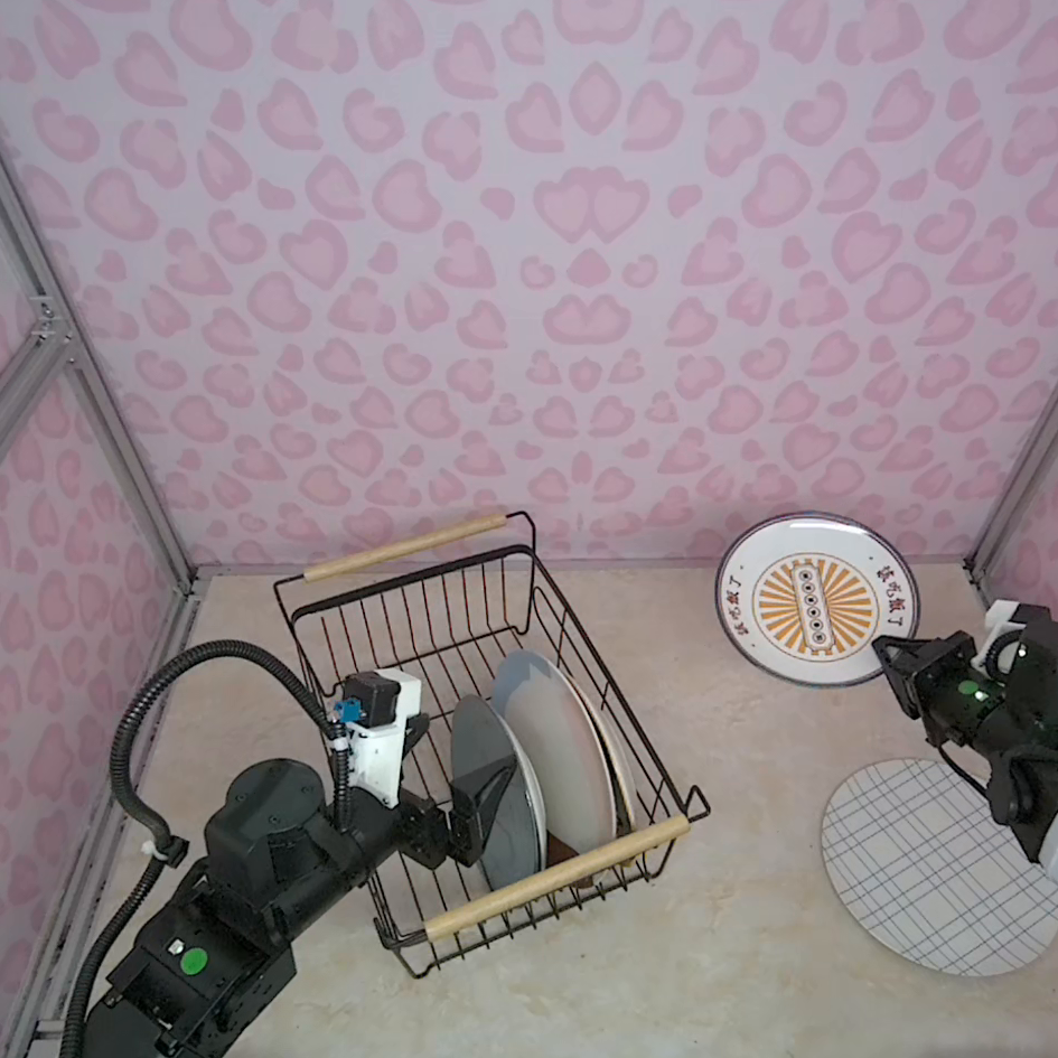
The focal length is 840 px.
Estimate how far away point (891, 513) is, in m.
1.211
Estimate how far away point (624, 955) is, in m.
0.871
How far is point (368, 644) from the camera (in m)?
1.057
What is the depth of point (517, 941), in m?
0.867
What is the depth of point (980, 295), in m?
0.959
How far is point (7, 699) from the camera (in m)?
0.893
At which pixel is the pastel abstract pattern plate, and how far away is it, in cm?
(562, 731), 81.4 cm
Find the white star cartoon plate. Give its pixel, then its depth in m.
(620, 794), 0.784 m
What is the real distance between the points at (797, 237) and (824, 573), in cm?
37.3
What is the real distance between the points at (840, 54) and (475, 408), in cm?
52.6
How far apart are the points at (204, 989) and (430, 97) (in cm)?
80.1
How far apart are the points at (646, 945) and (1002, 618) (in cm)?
47.5
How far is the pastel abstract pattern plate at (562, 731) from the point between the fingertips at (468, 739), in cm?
15.7
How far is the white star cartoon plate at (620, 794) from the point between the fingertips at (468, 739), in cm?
18.2
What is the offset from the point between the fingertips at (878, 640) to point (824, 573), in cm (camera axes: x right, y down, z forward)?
-3.9, -6.9, 4.1
